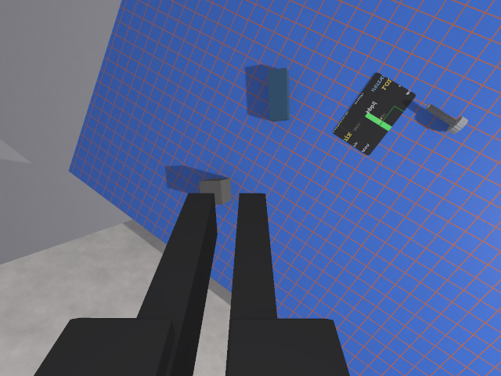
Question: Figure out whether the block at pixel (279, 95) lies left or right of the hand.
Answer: right

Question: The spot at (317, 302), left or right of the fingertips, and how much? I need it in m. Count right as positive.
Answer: 0.107

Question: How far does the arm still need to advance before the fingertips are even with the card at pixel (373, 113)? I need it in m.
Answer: 0.227

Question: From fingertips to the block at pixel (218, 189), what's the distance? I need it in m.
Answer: 0.249

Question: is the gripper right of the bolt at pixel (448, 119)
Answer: No.

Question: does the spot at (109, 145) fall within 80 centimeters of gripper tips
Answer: Yes.

